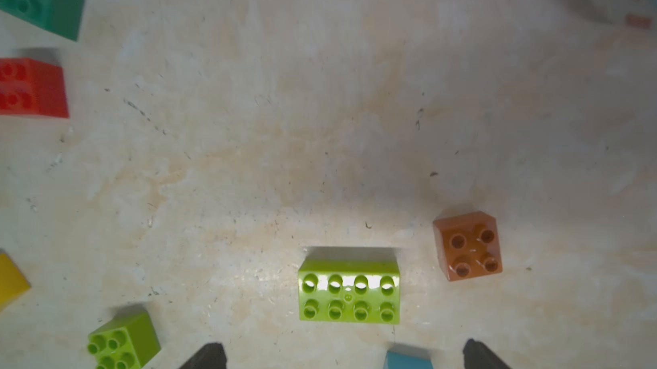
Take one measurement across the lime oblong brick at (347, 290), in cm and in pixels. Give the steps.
True size ≈ 6.3 cm
Edges: (298, 290), (399, 292)
Size in the image = √((399 − 298)² + (292 − 290)²) = 101 px
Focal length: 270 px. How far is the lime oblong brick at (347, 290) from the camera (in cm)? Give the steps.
Distance from the camera = focal length × true size ÷ size in the image = 270 × 6.3 ÷ 101 = 16.8 cm
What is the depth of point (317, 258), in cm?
18.6
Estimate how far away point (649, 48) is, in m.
0.15
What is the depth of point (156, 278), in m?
0.20
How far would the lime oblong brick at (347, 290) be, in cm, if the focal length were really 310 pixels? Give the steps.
Distance from the camera = focal length × true size ÷ size in the image = 310 × 6.3 ÷ 101 = 19.3 cm
